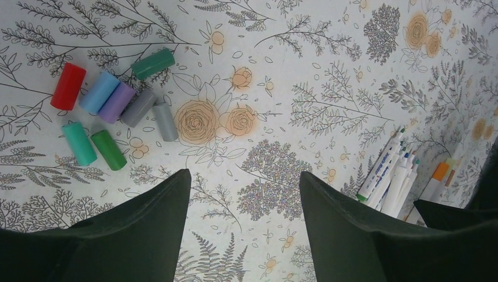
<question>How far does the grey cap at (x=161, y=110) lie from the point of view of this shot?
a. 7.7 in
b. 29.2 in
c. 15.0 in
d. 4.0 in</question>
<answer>a</answer>
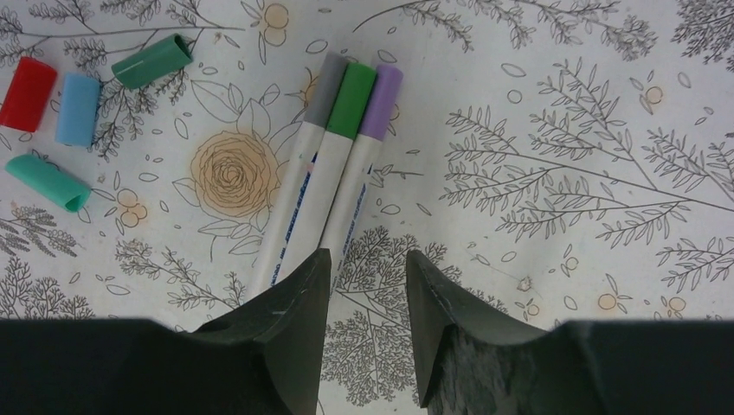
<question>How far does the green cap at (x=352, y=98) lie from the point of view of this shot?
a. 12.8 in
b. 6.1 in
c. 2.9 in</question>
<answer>b</answer>
